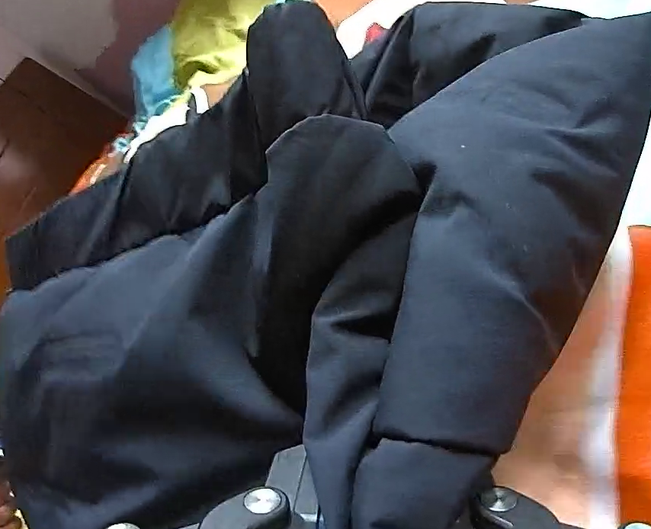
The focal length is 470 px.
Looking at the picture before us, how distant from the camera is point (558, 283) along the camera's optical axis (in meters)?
0.090

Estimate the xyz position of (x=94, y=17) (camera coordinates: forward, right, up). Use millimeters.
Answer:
(1164, -725, 756)

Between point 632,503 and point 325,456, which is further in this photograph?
point 632,503

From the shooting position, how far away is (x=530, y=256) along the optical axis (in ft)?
0.292

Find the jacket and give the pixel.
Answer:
[229, 294]

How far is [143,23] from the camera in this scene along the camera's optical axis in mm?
1162

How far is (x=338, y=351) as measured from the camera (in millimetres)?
104

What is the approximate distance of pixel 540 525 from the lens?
0.067 metres

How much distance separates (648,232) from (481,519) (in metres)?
0.149

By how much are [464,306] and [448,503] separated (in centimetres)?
3.8

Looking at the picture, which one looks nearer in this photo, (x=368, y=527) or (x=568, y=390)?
(x=368, y=527)

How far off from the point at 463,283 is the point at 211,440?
90mm

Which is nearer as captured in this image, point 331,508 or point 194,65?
point 331,508

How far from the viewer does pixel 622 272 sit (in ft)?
0.498

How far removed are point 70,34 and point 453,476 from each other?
165.2 cm

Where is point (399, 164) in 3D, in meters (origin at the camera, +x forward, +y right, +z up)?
(0.116, 0.018, 0.026)

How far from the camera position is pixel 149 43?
953 millimetres

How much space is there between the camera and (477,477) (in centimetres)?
7.6
